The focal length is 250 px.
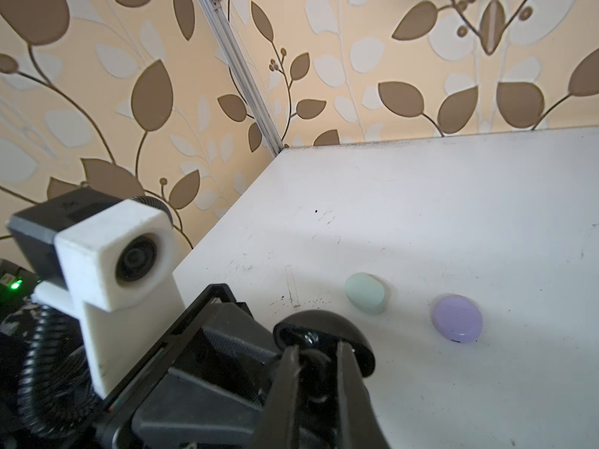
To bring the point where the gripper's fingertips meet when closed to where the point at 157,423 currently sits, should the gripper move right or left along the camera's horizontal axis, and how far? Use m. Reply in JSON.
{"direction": "left", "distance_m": 0.063}

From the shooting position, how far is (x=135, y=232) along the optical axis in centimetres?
9.9

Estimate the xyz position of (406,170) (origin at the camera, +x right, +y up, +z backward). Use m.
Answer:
(0.224, 0.105, -0.506)

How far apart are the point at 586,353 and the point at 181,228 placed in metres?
0.73

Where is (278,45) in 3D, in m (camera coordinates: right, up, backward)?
(-0.050, 0.428, -0.632)

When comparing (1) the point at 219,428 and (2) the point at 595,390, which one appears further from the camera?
(2) the point at 595,390

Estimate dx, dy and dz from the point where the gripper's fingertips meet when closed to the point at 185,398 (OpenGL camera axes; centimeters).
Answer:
(-5.5, -2.3, -2.0)

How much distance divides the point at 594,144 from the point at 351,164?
41.9 cm

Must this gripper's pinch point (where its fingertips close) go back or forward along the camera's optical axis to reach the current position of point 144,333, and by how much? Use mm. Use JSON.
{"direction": "forward", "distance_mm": 41}

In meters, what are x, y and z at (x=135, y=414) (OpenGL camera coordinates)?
(-0.069, -0.075, -0.114)

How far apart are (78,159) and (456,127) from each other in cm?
77.0

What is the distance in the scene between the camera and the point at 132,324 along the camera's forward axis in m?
0.13

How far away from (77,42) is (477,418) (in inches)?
30.90

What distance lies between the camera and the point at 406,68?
51.1 centimetres

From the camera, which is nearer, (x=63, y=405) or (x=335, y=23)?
(x=63, y=405)

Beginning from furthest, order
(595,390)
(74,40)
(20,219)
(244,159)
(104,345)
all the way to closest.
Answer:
(244,159)
(74,40)
(595,390)
(104,345)
(20,219)

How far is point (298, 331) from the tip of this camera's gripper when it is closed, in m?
0.02

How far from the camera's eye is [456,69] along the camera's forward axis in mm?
466

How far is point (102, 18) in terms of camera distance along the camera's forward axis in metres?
0.50

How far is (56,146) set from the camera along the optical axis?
1.567ft

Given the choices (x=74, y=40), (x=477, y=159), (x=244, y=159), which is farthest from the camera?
(x=244, y=159)

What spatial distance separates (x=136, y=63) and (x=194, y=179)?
0.25m

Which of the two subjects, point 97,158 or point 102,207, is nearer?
point 102,207

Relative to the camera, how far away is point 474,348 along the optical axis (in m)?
0.26

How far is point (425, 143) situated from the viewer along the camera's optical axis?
546mm

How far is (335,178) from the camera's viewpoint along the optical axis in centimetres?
59.1

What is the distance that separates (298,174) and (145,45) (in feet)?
1.39
